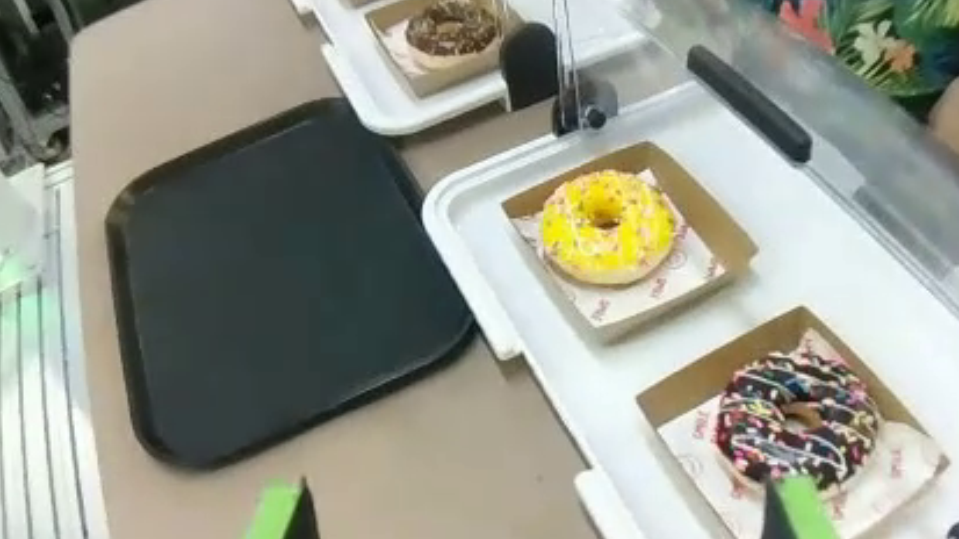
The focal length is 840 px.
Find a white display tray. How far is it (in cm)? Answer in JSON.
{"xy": [823, 263], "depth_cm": 55.9}
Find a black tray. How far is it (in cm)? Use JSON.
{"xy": [286, 291], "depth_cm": 62.4}
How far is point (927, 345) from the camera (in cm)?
49.6
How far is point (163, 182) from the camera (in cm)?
74.7
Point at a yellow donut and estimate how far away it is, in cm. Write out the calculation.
Location: (607, 221)
Opposite edges: (542, 227), (674, 227)
Span in pixels = 674 - 542 = 132 px
Real span: about 9.1 cm
Depth = focal length * real span / span in pixels = 840 * 9.1 / 132 = 57.9 cm
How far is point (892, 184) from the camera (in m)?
0.36
